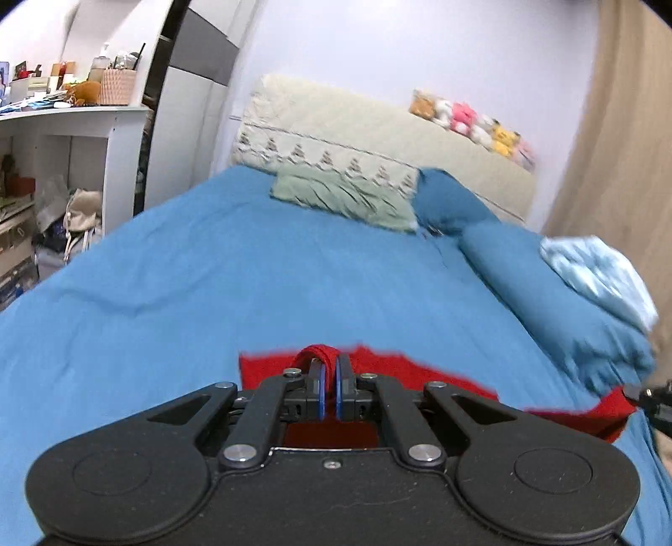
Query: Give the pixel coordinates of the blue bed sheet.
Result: (210, 273)
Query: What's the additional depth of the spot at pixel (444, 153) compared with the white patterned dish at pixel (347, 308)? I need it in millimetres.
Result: The camera can't see the white patterned dish from here.
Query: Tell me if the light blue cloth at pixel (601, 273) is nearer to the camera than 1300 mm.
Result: Yes
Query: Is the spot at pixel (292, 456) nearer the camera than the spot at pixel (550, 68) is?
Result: Yes
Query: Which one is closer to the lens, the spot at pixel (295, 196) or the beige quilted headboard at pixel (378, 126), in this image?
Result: The spot at pixel (295, 196)
